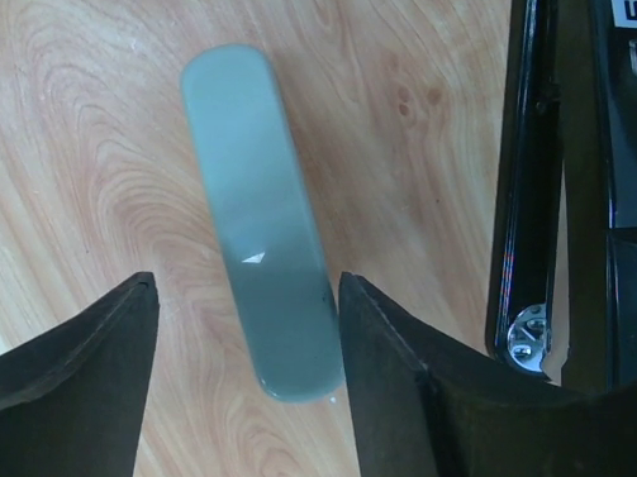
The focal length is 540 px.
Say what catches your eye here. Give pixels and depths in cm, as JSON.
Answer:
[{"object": "black stapler", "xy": [604, 171], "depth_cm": 15.5}]

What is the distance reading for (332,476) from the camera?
233 millimetres

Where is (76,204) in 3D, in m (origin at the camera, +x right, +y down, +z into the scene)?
(-0.089, -0.012, 0.190)

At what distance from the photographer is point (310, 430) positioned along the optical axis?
226 millimetres

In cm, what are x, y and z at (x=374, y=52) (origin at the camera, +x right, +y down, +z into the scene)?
(1.9, -6.4, 18.8)

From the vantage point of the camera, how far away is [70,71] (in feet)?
0.581

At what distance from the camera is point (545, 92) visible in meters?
0.186

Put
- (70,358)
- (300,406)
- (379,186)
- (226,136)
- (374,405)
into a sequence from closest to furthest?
(70,358) < (374,405) < (226,136) < (379,186) < (300,406)

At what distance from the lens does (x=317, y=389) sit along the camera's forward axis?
0.154 meters

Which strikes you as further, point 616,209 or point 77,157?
point 77,157

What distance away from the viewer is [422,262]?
21.1 cm

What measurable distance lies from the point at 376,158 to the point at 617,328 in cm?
9.0

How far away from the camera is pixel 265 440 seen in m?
0.225

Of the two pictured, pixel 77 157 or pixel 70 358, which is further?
pixel 77 157

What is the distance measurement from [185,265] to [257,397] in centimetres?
6.2

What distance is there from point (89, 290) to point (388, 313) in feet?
0.441

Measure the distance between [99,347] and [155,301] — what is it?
53mm

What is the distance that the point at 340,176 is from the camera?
199mm
